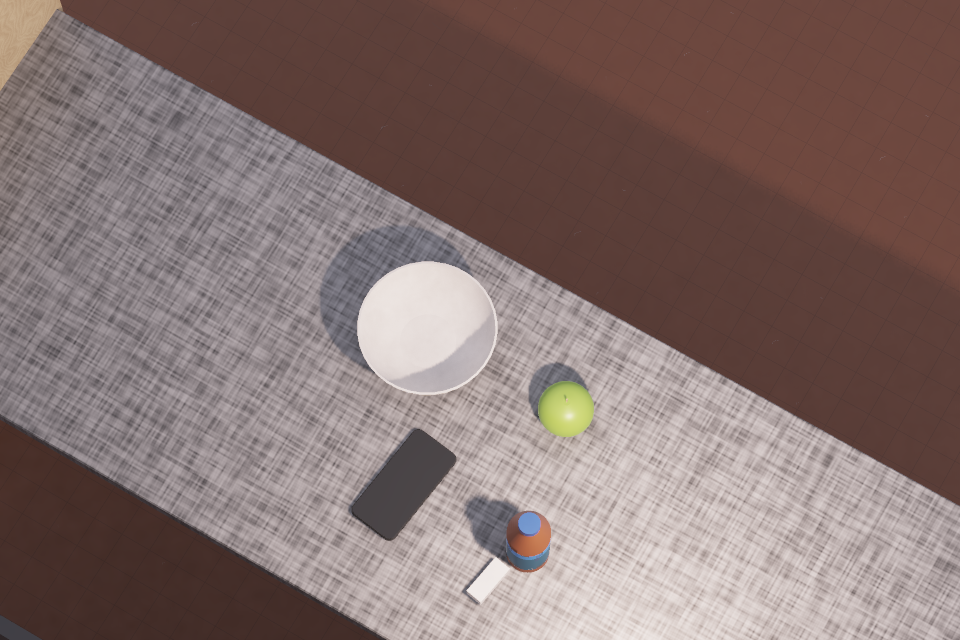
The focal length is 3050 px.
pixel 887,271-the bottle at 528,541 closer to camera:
The bottle at 528,541
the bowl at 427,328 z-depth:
4.32 meters
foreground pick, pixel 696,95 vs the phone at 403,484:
The phone at 403,484
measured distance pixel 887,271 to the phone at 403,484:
1.20 meters
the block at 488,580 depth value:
4.19 meters
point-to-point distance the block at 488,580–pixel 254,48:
1.38 meters
